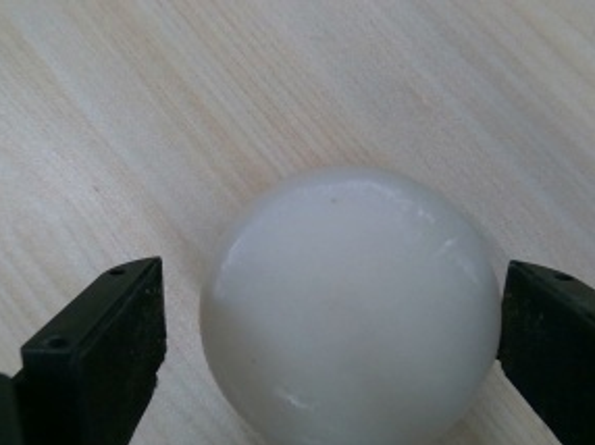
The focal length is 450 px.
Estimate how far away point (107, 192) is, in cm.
13.1
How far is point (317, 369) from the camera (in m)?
0.093
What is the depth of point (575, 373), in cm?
7.3
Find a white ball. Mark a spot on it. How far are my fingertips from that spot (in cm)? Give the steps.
Where the fingertips would meet: pixel (322, 275), depth ≈ 11.2 cm
White ball: pixel (352, 310), depth ≈ 9.2 cm
Ahead = object depth - fingertip depth = 9.2 - 11.2 = -2.0 cm
Right of the fingertips ≈ 0.5 cm
Down from the fingertips ≈ 0.6 cm
Total distance = sqrt(ahead^2 + right^2 + down^2) = sqrt((-2.0)^2 + 0.5^2 + 0.6^2) = 2.1 cm
